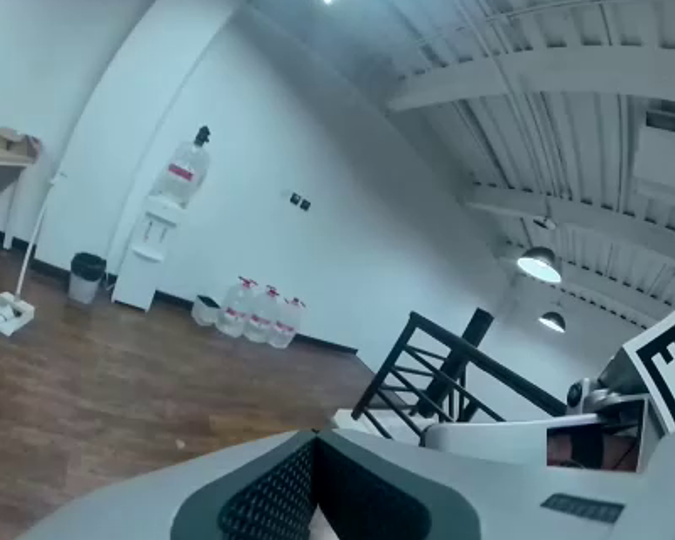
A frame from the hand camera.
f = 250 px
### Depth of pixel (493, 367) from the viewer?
About 1.42 metres.

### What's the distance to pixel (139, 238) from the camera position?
About 1.52 metres.

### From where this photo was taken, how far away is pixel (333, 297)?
About 2.93 metres.

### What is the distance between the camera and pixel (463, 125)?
About 2.59 metres.

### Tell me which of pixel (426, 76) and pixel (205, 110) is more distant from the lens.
Pixel (426, 76).

